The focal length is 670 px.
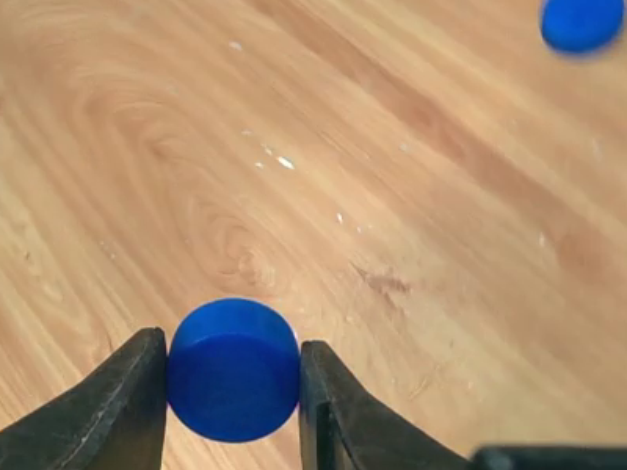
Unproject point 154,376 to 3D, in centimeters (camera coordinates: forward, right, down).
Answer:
(12.8, -3.1, 2.8)

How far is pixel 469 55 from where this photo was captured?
0.294 meters

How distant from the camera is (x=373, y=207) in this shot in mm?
292

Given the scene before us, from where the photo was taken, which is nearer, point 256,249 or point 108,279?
point 256,249

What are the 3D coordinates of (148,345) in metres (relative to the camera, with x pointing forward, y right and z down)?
(0.134, -0.034, 0.023)

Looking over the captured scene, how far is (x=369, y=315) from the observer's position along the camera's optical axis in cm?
28.1

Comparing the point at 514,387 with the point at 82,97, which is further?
the point at 82,97

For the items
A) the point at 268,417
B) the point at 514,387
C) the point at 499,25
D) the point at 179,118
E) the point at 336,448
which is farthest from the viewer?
the point at 179,118

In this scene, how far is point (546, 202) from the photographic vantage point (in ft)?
0.883

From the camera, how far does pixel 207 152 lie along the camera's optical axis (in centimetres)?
32.7

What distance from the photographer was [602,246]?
0.259m

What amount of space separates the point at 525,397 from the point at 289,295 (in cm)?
10.4

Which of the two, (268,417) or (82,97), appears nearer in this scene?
(268,417)

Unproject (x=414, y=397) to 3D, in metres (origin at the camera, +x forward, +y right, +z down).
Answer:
(0.267, 0.039, 0.064)

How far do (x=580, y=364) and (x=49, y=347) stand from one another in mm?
246

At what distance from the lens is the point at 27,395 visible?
330mm

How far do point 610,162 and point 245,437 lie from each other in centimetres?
19.1

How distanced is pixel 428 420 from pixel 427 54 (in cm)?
15.5

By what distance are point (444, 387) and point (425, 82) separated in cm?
13.0

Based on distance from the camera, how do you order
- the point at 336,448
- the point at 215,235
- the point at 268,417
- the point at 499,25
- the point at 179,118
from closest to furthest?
1. the point at 336,448
2. the point at 268,417
3. the point at 499,25
4. the point at 215,235
5. the point at 179,118

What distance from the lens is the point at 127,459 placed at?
0.105 m

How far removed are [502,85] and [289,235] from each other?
0.109m

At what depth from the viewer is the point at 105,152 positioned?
34.8 centimetres
